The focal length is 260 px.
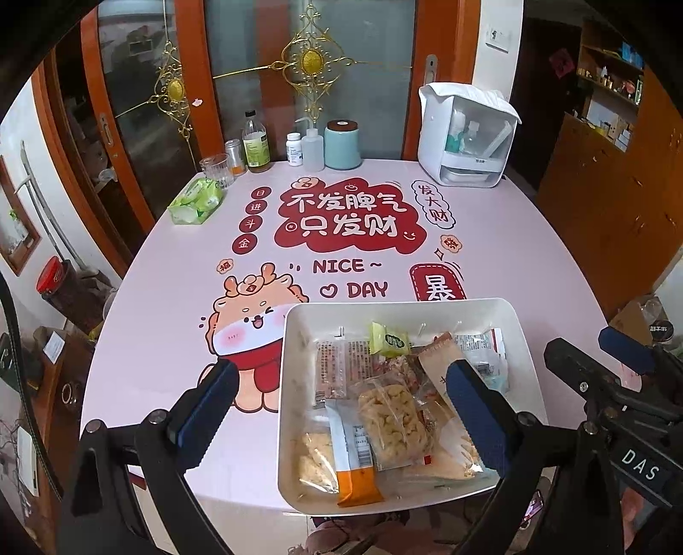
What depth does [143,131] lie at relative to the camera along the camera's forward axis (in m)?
0.614

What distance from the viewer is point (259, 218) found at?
56.2 cm

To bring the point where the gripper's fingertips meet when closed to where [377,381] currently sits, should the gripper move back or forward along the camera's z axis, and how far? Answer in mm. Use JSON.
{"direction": "forward", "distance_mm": 140}

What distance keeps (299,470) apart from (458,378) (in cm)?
24.4

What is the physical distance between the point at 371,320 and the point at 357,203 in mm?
352

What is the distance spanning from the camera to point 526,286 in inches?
17.47

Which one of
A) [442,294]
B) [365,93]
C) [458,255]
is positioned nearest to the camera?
[442,294]

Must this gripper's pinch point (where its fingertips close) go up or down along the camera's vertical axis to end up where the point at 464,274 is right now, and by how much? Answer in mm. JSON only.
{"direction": "up", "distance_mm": 64}

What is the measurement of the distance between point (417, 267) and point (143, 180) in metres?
1.057

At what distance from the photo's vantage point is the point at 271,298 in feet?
1.397

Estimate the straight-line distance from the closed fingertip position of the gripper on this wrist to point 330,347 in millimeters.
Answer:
202

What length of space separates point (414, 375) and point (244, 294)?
30.2 centimetres

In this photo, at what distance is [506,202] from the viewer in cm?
63.8

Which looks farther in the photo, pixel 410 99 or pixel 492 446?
pixel 410 99

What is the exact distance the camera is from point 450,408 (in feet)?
0.854

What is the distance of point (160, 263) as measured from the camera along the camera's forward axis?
48.0 centimetres

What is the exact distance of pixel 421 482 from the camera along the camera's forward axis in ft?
0.792

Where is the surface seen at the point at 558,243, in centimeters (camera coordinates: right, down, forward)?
(61.5, -13.0, 53.7)

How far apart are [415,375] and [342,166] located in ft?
1.985

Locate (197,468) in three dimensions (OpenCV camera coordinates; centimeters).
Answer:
(-18.9, 23.8, 25.2)

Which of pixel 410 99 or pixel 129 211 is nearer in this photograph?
pixel 410 99

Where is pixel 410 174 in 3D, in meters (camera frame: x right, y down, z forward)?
(0.209, -0.337, 0.700)

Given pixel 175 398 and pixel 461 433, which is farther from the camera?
pixel 175 398

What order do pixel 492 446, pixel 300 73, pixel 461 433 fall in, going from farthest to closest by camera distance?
pixel 300 73 > pixel 461 433 > pixel 492 446

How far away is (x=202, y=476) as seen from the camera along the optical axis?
0.806ft

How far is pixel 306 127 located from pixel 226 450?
2.710 feet

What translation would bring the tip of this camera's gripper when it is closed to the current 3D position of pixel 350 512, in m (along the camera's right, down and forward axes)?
(0.010, 0.171, 0.047)
